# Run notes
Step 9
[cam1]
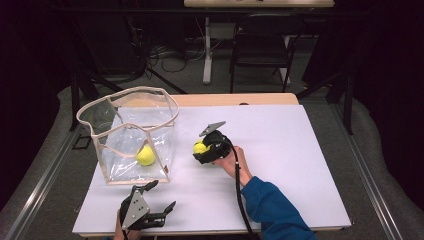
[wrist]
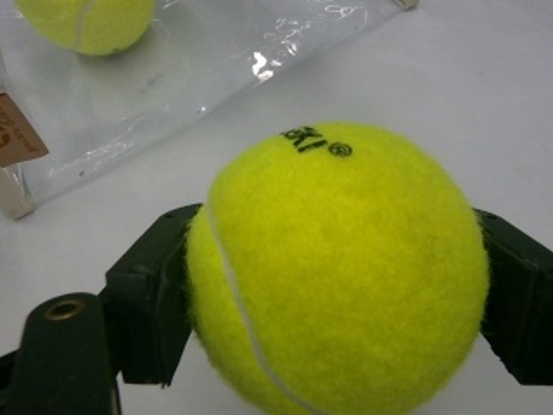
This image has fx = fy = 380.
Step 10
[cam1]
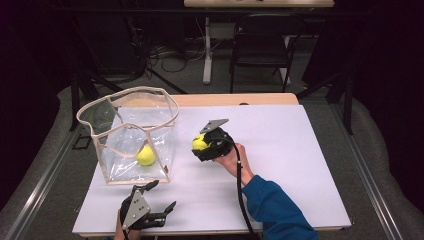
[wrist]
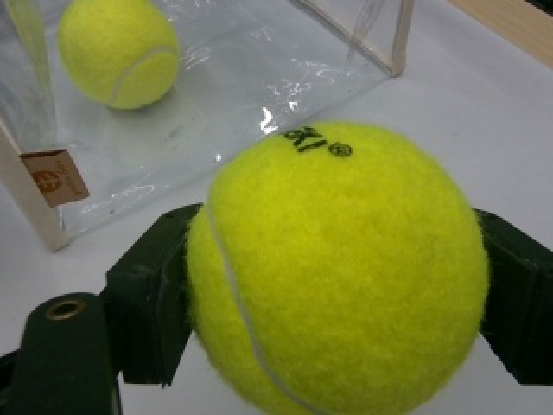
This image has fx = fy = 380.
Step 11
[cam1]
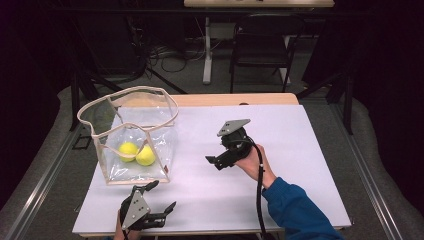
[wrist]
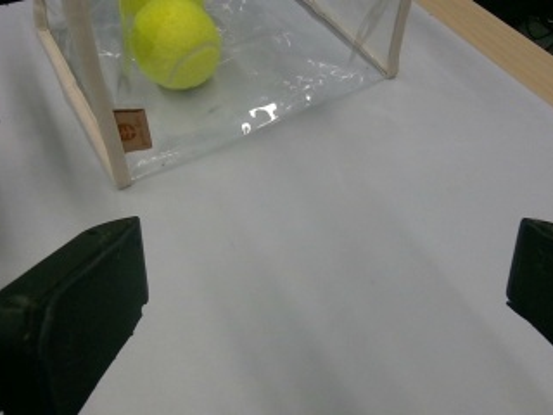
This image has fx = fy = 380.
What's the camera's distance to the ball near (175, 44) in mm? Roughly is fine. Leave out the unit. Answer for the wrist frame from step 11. 267
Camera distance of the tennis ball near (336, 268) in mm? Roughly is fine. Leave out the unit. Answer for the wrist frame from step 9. 60
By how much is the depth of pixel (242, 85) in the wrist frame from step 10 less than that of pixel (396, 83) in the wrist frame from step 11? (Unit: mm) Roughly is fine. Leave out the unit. 64
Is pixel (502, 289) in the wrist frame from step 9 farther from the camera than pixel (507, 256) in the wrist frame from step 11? No.
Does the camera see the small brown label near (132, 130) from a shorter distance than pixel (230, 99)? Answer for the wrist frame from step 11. Yes.
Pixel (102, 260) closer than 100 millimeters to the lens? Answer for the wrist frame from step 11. Yes.
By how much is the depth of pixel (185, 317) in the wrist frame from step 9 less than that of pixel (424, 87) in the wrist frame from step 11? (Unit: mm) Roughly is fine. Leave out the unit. 245
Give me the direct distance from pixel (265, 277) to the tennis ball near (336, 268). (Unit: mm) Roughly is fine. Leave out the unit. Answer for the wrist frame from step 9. 12
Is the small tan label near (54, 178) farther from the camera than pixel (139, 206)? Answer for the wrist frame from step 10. No.
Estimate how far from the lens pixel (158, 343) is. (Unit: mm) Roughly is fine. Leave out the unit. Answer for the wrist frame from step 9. 69
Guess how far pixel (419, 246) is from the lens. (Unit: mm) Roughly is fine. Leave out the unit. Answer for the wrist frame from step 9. 62
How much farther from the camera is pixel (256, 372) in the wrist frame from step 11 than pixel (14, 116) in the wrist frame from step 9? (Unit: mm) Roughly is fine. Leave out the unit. 61
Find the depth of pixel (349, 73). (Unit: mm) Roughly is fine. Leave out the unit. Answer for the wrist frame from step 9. 205
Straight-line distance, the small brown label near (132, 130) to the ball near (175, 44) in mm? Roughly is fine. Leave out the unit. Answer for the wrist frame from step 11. 77
